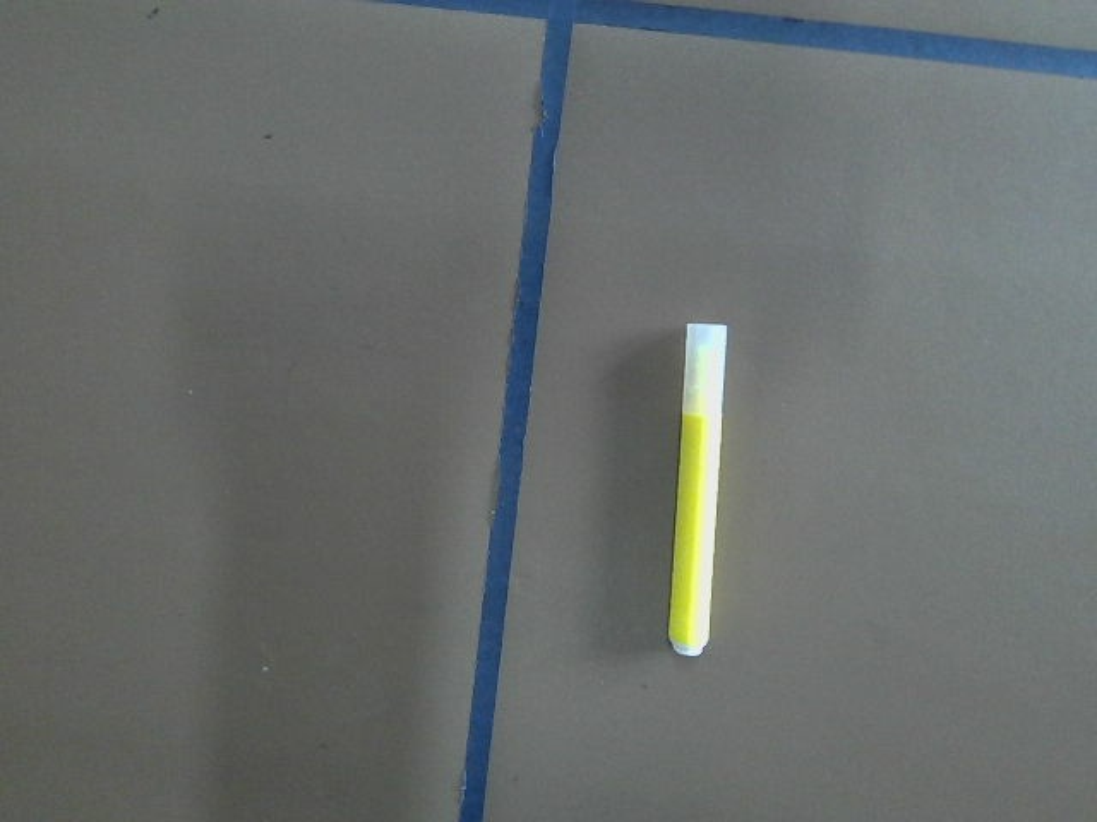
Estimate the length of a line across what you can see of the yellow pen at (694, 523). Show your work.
Actual span ≈ 13.3 cm
Edges: (687, 655), (707, 323)
Apparent span = sqrt((707 - 687)^2 + (655 - 323)^2) = 333 px
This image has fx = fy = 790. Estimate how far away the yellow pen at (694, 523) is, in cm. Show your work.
Distance = focal length * actual span / apparent span = 790 * 13.3 / 333 = 31.6 cm
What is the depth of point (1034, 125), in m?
0.30
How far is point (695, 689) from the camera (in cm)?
32.9
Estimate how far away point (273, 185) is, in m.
0.31
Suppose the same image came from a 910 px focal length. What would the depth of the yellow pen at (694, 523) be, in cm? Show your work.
Distance = focal length * actual span / apparent span = 910 * 13.3 / 333 = 36.3 cm
